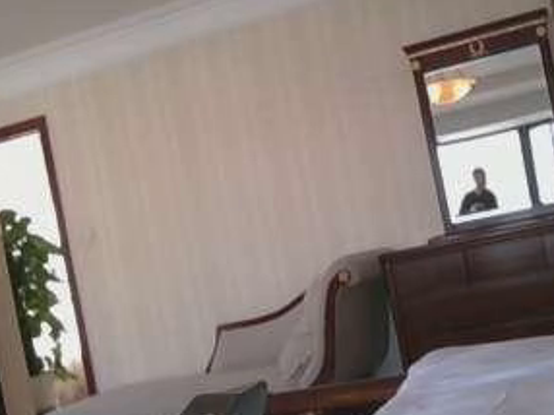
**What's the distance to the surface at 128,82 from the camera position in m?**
4.63

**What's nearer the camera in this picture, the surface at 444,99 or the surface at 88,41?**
surface at 444,99

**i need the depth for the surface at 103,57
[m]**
4.70

